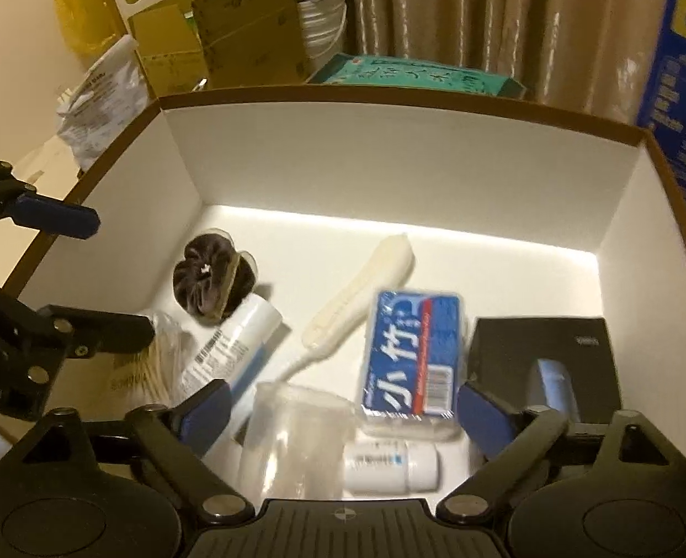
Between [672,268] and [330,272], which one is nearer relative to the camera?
[672,268]

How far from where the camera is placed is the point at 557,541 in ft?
0.14

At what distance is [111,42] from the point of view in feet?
3.19

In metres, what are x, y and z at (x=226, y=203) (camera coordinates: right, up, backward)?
(-0.098, 0.064, -0.336)

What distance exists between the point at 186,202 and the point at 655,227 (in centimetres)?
33.3

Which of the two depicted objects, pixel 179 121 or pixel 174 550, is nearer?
pixel 174 550

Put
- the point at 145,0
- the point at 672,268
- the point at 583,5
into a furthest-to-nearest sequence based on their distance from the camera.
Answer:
the point at 145,0
the point at 583,5
the point at 672,268

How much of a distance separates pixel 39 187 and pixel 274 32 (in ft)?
2.67

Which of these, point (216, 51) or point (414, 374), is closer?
point (414, 374)

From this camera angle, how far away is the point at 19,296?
0.17 m

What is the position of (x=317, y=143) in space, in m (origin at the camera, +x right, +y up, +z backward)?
(-0.017, 0.090, -0.264)

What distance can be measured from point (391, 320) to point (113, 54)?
2.939ft

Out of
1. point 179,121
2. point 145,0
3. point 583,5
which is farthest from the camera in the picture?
point 145,0

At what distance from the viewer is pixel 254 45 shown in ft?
3.03

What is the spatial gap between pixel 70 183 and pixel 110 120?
0.801 feet

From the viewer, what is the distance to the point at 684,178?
18.1 cm

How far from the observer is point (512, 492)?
0.06m

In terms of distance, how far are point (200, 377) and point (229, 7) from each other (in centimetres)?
91.5

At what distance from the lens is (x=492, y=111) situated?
0.694ft

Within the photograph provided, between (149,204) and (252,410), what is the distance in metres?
0.17

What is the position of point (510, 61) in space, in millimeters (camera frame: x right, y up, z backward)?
(478, 627, -998)

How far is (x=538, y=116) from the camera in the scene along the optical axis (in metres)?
0.20

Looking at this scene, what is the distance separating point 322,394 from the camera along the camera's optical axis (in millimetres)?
233
